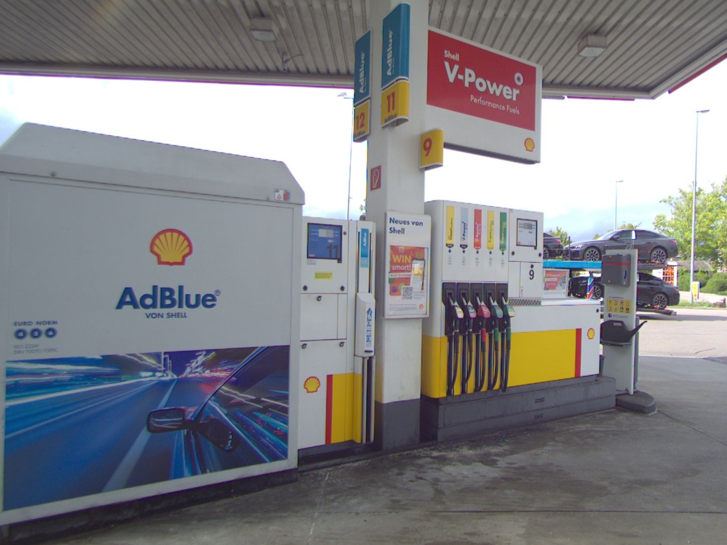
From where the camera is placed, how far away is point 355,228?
4.06m

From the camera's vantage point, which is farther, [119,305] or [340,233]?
[340,233]

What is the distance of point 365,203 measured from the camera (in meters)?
4.43

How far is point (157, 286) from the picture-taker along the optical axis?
10.6ft

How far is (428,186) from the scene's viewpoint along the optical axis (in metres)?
4.25

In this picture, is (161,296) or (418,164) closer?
(161,296)

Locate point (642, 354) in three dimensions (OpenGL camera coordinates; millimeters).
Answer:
(5781, -1641, -9727)

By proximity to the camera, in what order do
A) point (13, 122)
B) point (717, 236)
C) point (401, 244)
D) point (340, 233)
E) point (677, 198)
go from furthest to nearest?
1. point (677, 198)
2. point (717, 236)
3. point (401, 244)
4. point (340, 233)
5. point (13, 122)

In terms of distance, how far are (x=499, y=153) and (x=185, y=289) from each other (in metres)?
3.39

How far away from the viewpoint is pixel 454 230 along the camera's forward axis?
4.48 meters

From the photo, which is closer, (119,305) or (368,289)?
(119,305)

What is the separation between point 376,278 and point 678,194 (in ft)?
256

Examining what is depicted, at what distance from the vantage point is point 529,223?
4.93 m

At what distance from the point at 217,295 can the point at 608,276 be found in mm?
4729

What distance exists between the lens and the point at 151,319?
10.6 ft

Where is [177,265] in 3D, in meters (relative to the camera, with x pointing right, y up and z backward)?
(-1.18, 0.04, -3.30)

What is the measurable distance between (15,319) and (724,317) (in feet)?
77.5

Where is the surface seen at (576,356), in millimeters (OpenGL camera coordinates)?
(2379, -898, -5317)

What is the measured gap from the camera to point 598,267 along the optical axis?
19.4 ft

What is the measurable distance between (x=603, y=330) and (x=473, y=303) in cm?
247

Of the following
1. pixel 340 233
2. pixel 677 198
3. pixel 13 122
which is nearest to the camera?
pixel 13 122

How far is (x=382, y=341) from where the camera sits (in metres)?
4.19

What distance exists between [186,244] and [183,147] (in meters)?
0.61
